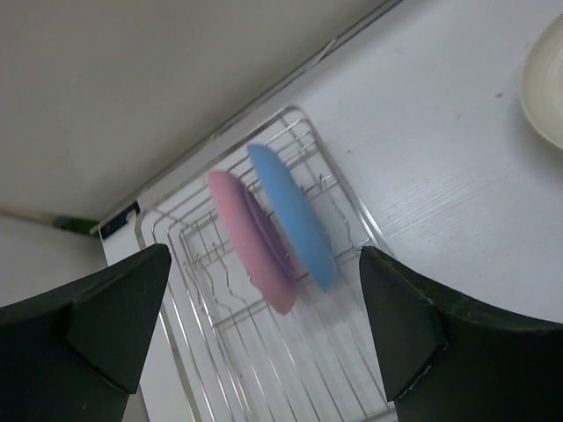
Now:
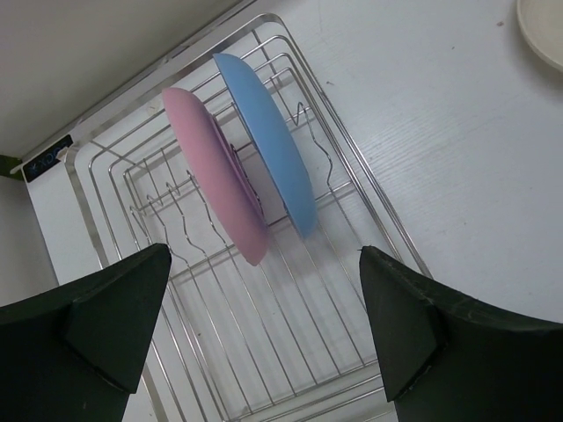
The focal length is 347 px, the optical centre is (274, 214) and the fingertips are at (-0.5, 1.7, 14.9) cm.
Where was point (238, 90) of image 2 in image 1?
[261, 170]
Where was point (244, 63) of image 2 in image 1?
[267, 149]
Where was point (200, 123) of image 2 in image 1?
[234, 195]
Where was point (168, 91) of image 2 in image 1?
[210, 172]
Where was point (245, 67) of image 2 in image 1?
[268, 151]
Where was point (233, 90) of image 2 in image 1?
[257, 170]
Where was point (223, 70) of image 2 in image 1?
[250, 155]
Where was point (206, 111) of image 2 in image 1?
[241, 184]
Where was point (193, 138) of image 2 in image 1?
[228, 207]
